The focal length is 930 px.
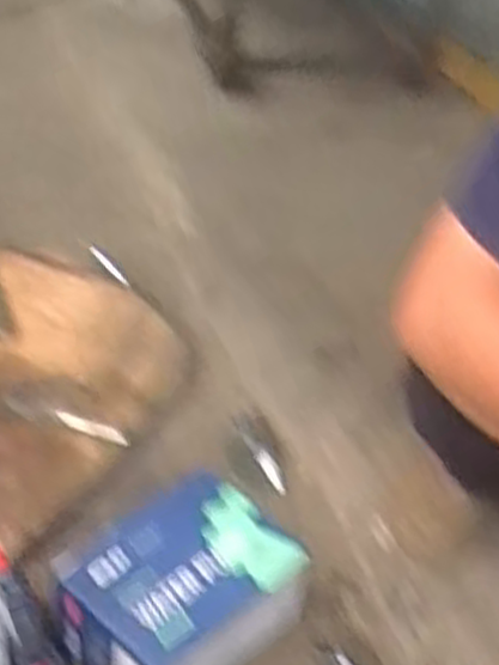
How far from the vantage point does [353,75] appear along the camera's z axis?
188.5cm

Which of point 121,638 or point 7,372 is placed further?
point 7,372

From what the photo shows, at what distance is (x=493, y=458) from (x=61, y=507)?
51.2cm

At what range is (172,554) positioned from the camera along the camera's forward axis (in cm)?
92.2

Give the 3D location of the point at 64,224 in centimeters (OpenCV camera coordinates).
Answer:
(-33.5, -19.5, 166.8)

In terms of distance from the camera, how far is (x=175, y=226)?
64.21 inches

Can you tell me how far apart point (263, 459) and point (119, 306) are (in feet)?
1.174

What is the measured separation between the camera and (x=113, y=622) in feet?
2.765

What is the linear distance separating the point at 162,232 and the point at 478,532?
81.3cm

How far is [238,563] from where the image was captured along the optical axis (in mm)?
924

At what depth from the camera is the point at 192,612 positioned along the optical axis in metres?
0.883

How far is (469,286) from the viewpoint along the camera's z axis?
65.0cm

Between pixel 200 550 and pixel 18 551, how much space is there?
264 millimetres

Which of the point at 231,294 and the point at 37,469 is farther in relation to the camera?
the point at 231,294

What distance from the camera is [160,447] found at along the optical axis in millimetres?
1175

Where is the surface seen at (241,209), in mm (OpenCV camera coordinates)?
(-15, -215, 1635)

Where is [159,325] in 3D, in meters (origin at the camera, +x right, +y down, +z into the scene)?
(-0.132, -0.009, 1.358)

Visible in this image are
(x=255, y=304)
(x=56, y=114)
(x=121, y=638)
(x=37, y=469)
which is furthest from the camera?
(x=56, y=114)

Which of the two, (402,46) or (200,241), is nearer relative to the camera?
(200,241)

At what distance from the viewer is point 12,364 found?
1.275 meters

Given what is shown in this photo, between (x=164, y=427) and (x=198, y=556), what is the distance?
1.017 ft

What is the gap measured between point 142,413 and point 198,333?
0.190 metres

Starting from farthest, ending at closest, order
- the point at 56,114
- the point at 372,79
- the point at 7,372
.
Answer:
the point at 372,79
the point at 56,114
the point at 7,372
